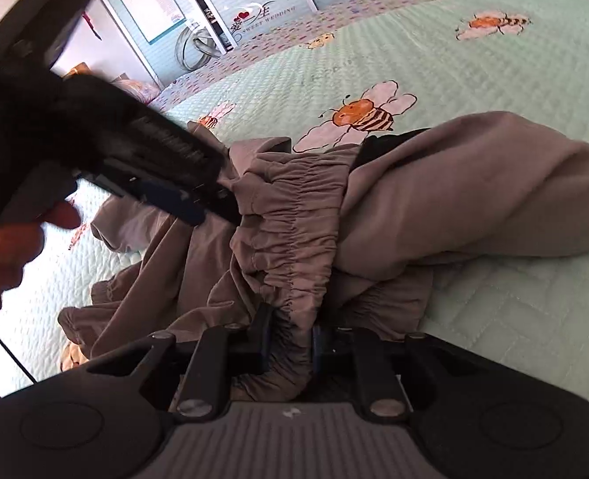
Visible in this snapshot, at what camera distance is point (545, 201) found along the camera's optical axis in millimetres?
102

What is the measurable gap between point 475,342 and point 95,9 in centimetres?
291.8

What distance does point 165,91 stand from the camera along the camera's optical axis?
153.3cm

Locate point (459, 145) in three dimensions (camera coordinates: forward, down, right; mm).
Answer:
(123, -40, 70)

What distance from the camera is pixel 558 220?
0.103m

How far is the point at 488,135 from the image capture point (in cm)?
11.6

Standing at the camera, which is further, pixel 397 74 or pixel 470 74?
pixel 397 74

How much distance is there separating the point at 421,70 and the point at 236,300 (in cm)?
34.6

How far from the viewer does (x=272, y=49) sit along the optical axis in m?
0.912

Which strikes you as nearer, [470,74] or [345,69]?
[470,74]

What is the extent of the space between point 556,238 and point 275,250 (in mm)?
122

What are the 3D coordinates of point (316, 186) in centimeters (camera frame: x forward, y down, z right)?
(13.7, -2.2, 0.9)

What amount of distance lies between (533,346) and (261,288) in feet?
0.397

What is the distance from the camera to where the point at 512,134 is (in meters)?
0.110

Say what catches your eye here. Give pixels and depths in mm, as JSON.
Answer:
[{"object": "waistband", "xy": [296, 229], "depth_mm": 133}]

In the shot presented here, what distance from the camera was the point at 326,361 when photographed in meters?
0.087

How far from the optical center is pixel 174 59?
87.62 inches

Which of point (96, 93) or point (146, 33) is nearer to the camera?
point (96, 93)
